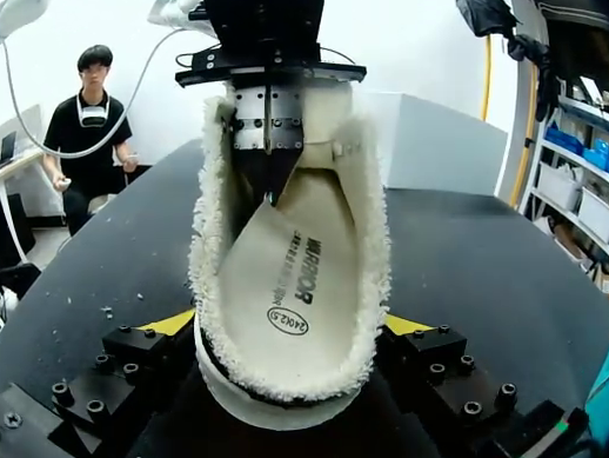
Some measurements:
Pixel (479, 225) lies at roughly 277 mm from the camera.
In terms of distance to the camera, between pixel (420, 67) and pixel (300, 410) the larger belongs to pixel (420, 67).
Pixel (420, 54) appears at a camera distance of 1132 mm.
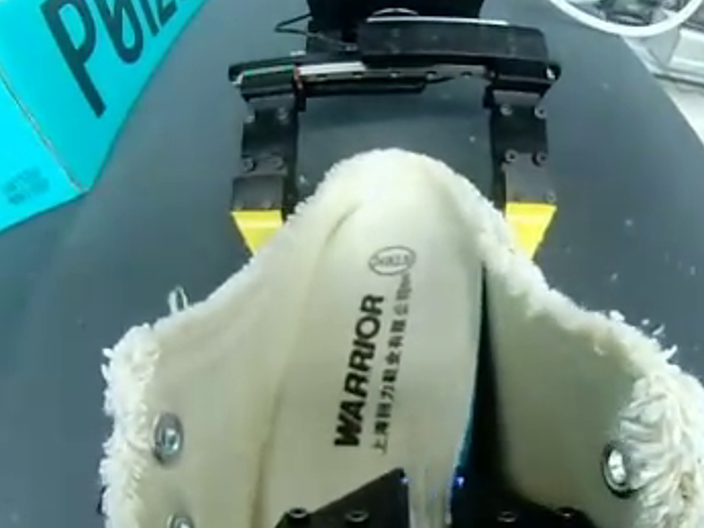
Pixel (86, 164) lies at roughly 253 mm from the camera.
In terms of distance to the camera, between pixel (396, 304) and pixel (582, 141) the larger belongs to pixel (582, 141).
Pixel (611, 139) appears at a camera distance of 214 mm.
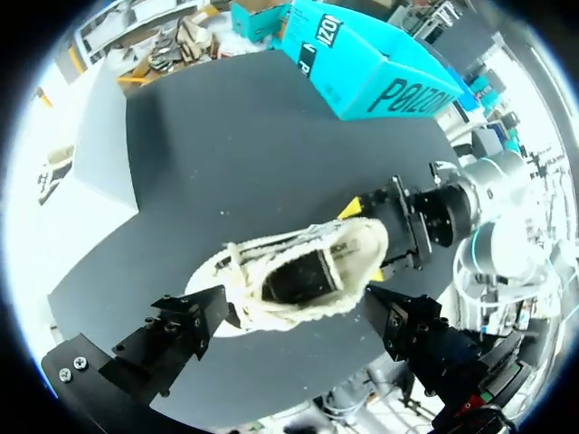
Pixel (181, 290) lies at roughly 203 mm from the camera.
In terms of distance to the camera, between pixel (386, 80) and pixel (170, 353) the larger belongs to pixel (386, 80).
Pixel (301, 187) appears at a camera distance of 267 mm.
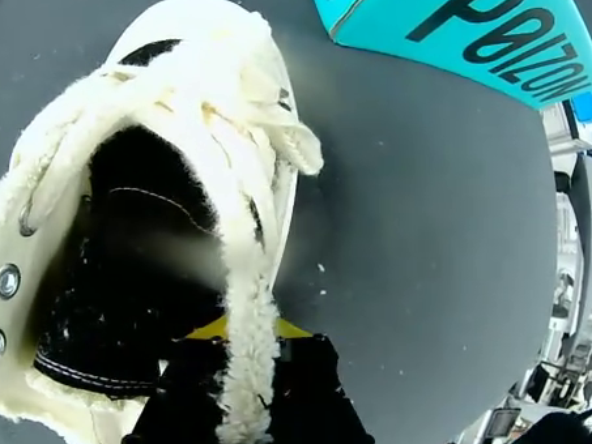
Pixel (352, 295) lies at roughly 161 mm from the camera.
In terms of distance to the camera, between pixel (327, 24) and pixel (28, 227) the larger belongs to pixel (327, 24).
Pixel (390, 233) appears at a camera distance of 170 mm.
